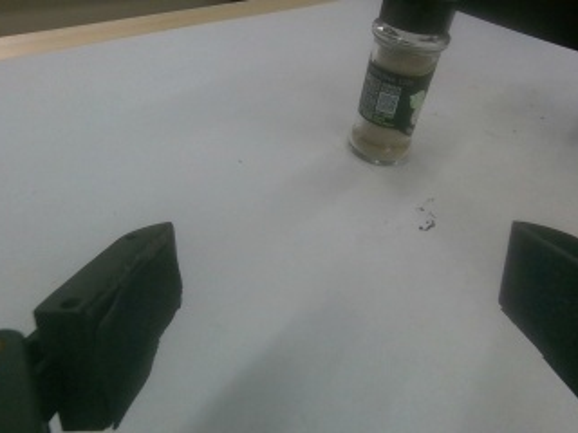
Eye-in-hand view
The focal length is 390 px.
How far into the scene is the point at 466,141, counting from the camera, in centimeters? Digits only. 28.5
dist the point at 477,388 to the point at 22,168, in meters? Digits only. 0.244
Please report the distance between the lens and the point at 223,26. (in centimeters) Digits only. 40.1
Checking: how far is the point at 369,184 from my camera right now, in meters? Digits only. 0.234
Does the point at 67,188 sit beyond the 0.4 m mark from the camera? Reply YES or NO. NO.
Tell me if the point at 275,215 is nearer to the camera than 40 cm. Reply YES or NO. YES.
